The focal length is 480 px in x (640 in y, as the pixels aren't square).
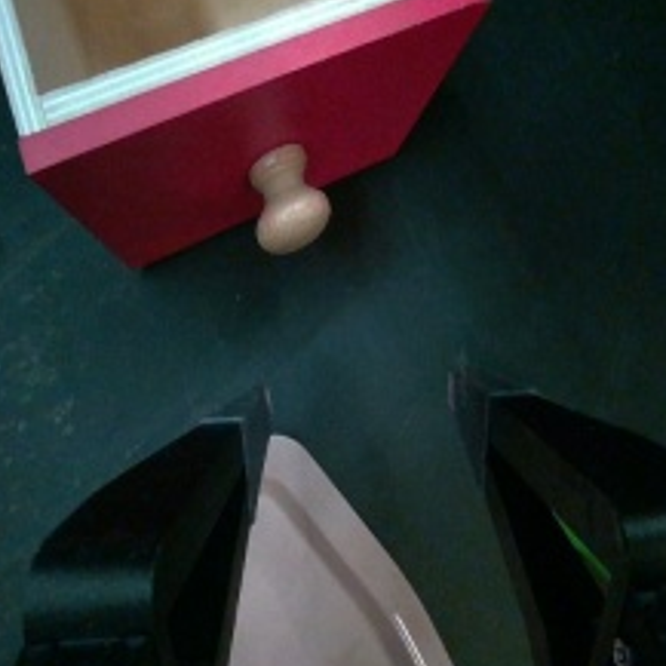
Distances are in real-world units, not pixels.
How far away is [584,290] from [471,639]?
141mm

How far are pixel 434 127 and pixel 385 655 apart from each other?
0.187 m

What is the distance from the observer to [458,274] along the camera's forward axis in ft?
0.766

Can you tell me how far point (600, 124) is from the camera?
25.0 centimetres

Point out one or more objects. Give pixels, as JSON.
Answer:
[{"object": "red drawer", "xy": [250, 115]}]

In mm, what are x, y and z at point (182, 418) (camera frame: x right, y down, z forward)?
(-65, 28, 210)

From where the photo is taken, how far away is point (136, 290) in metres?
0.213

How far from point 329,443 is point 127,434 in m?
0.087

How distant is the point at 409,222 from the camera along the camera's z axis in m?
0.233

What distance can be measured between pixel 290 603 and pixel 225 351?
3.38 inches

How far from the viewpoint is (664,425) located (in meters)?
0.242

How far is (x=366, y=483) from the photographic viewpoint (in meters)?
0.219

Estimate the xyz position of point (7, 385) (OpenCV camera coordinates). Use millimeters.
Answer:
(-135, 16, 203)

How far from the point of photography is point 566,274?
241 mm

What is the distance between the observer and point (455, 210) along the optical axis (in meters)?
0.236
